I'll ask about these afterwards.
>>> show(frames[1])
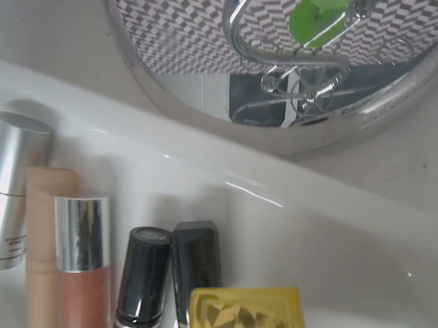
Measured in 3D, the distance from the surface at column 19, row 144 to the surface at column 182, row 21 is 10 centimetres.
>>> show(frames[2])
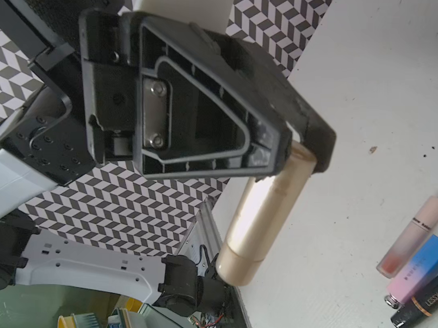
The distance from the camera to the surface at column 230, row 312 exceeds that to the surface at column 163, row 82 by 32 centimetres.
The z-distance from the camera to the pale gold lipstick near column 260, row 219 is 11 centimetres.
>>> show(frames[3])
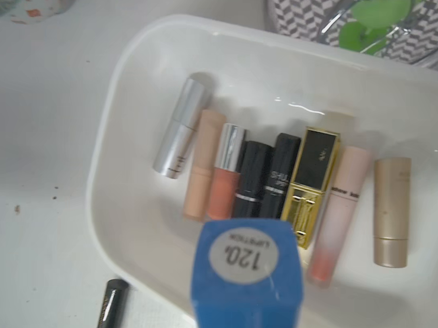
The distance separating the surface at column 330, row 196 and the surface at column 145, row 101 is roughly 15 centimetres.
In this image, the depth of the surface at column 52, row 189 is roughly 31 centimetres.
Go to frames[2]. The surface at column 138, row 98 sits 13 centimetres from the camera.
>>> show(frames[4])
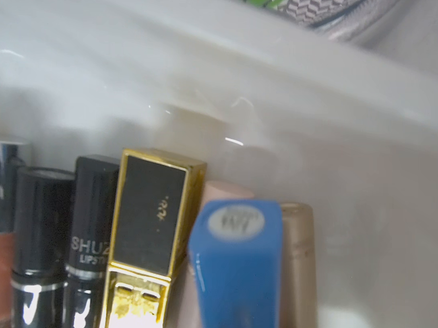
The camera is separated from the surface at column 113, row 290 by 10 centimetres.
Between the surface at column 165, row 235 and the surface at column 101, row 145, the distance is 5 centimetres.
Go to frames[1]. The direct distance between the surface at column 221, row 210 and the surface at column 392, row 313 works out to 8 centimetres.
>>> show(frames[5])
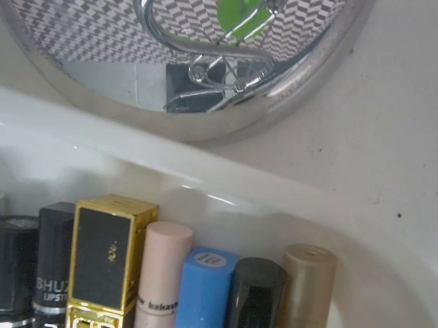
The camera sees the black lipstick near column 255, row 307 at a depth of 9 centimetres.
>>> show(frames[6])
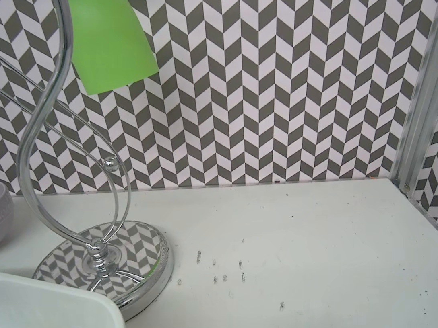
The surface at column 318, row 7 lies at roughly 41 centimetres from the camera.
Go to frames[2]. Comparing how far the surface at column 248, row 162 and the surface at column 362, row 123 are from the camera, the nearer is the surface at column 248, row 162.
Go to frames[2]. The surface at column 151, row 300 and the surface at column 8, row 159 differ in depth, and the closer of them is the surface at column 8, row 159.
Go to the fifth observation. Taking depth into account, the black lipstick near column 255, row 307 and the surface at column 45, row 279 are 9 centimetres apart.
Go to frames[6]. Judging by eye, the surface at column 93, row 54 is 30 centimetres from the camera.
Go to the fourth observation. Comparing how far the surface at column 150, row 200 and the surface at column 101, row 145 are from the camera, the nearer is the surface at column 150, row 200.
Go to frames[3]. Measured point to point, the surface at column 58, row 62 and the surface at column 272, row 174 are 27 centimetres apart.
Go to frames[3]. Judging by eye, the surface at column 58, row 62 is 32 centimetres from the camera.
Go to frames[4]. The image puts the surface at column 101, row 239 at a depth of 10 centimetres.
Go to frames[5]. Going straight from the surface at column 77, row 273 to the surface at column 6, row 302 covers 4 centimetres.
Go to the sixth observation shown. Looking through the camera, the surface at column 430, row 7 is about 41 centimetres away.
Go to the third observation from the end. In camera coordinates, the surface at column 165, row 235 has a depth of 9 centimetres.
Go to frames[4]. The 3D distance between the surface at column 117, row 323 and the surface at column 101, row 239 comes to 3 centimetres.
